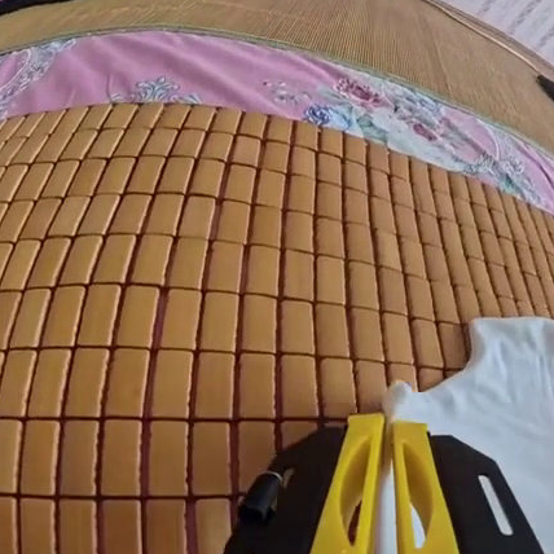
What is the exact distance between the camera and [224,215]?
0.885 feet

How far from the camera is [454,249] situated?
304 millimetres

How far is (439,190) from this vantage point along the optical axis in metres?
0.35

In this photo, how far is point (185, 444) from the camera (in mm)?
176

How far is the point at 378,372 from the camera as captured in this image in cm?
21.9

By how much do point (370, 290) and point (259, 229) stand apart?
89 millimetres

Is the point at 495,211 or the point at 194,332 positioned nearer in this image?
the point at 194,332

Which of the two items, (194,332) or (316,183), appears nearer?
(194,332)

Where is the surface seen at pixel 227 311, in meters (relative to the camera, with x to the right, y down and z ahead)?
(-0.030, 0.019, 0.226)

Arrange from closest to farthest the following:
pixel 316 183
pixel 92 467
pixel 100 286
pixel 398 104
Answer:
1. pixel 92 467
2. pixel 100 286
3. pixel 316 183
4. pixel 398 104

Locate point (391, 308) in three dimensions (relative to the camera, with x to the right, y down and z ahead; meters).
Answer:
(0.079, 0.020, 0.250)

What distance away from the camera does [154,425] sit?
0.592ft

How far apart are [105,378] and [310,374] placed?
116mm

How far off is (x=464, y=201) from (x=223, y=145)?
0.760 feet

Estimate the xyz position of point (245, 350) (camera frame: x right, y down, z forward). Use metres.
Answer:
(-0.019, 0.041, 0.213)

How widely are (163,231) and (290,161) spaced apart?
0.12m

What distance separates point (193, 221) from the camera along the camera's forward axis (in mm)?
262

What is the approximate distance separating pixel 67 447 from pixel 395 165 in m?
0.34

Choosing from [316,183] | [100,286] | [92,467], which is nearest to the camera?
[92,467]

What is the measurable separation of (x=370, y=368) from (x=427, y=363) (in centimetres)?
4.6

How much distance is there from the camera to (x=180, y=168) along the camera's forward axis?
0.29 m

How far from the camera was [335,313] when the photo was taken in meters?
0.24

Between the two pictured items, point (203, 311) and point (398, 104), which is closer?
point (203, 311)
